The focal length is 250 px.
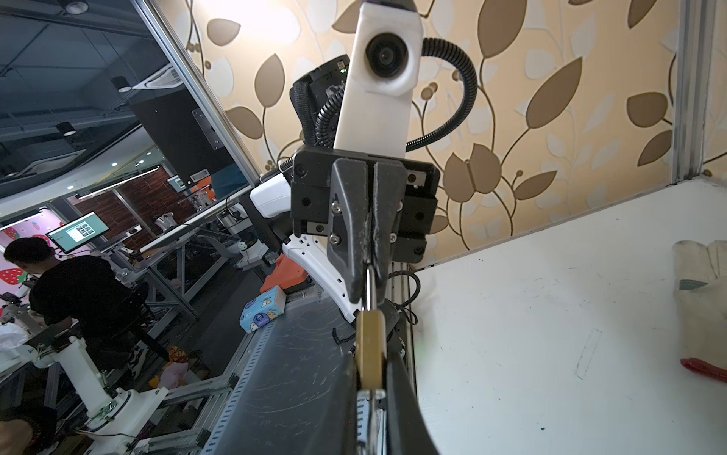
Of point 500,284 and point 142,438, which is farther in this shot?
point 142,438

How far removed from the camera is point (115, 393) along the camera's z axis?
0.72m

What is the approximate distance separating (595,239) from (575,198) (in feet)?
0.56

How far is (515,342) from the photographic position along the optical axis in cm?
46.7

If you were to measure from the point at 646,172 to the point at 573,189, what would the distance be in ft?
0.56

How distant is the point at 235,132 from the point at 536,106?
77.2 cm

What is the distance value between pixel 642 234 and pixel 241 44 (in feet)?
3.19

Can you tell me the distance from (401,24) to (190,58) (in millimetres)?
741

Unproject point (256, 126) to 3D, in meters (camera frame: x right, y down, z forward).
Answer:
(-0.311, -0.237, 0.683)

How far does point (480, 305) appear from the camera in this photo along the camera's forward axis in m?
0.56

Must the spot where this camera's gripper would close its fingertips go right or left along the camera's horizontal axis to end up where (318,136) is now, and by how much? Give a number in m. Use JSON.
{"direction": "left", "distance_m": 0.042}

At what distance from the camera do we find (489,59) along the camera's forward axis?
1.890 feet

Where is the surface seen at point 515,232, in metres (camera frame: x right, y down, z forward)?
(0.421, 0.032, 0.756)

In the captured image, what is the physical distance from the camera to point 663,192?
592 millimetres

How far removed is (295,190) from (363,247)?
81 millimetres

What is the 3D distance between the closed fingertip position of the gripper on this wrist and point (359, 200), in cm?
7.3

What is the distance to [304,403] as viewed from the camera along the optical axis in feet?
1.81

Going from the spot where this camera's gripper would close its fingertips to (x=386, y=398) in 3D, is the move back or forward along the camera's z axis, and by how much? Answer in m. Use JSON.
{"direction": "back", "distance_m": 0.024}

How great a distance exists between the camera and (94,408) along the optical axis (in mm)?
671

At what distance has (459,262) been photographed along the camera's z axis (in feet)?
2.29

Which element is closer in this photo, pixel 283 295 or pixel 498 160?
pixel 498 160

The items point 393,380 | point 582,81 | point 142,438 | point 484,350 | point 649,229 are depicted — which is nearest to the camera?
point 393,380

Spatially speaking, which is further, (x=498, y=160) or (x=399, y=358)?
(x=498, y=160)

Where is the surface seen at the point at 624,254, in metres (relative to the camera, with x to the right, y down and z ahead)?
(0.504, 0.064, 0.510)

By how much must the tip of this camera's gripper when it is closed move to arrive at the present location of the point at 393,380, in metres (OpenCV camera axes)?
(0.007, -0.008, -0.021)

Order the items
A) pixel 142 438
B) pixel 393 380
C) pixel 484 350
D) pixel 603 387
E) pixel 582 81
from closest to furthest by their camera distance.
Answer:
pixel 393 380 < pixel 603 387 < pixel 484 350 < pixel 582 81 < pixel 142 438

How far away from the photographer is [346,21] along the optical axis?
0.57 meters
